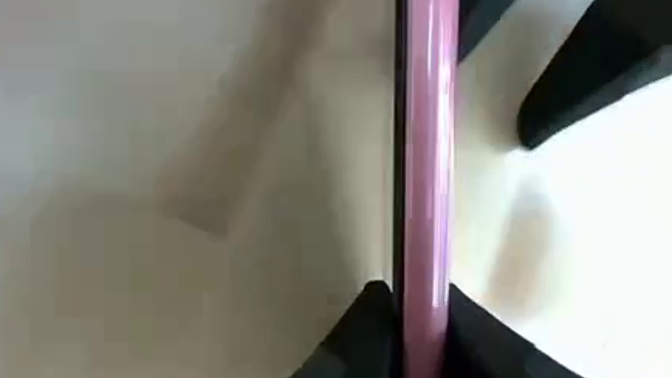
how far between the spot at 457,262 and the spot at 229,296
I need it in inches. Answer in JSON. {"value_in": 3.0}
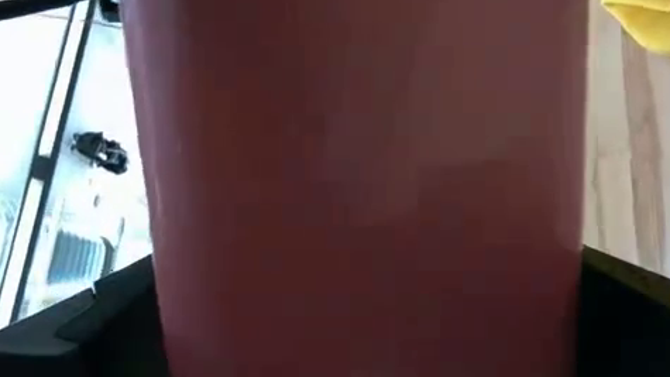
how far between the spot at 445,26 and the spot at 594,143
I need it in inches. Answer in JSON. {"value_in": 16.4}
